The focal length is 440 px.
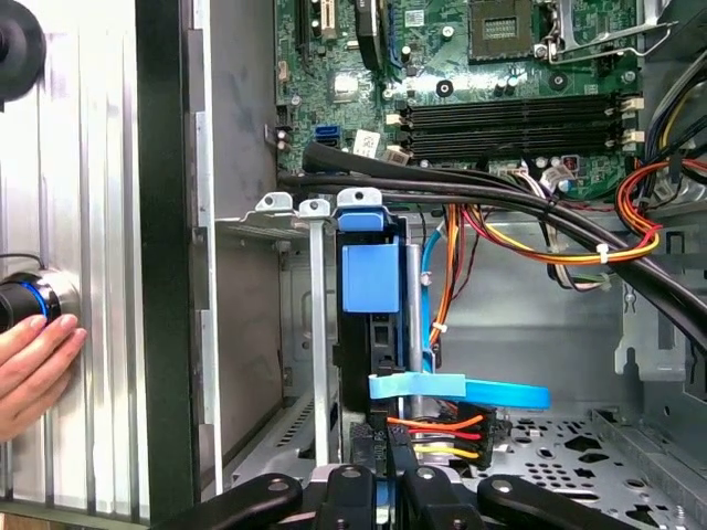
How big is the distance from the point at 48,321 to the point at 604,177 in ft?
1.38

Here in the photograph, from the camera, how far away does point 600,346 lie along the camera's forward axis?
304 mm

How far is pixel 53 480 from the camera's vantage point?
37.1 cm

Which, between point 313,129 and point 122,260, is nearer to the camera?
point 313,129

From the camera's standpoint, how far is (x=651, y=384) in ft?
0.92

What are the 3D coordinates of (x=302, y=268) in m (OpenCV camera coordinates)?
(-0.039, -0.001, 0.331)

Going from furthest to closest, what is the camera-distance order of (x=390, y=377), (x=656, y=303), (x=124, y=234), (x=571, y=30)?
(x=124, y=234) → (x=571, y=30) → (x=656, y=303) → (x=390, y=377)

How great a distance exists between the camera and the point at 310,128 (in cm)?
31.3

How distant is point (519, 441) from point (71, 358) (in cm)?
33.8

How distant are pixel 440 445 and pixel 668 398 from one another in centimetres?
18.6

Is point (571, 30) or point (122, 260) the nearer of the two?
point (571, 30)

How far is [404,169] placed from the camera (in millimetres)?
234

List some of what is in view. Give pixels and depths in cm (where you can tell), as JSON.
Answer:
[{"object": "metal drive cage", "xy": [289, 211], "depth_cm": 17.8}, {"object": "colored wires", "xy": [436, 432]}, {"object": "disk", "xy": [370, 277], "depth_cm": 16.8}]

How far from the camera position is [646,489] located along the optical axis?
0.676 feet

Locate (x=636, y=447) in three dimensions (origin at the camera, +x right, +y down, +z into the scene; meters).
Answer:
(0.154, 0.097, 0.235)

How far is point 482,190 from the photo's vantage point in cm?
23.5

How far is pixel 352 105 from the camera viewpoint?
12.15 inches

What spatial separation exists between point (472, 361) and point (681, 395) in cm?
12.3
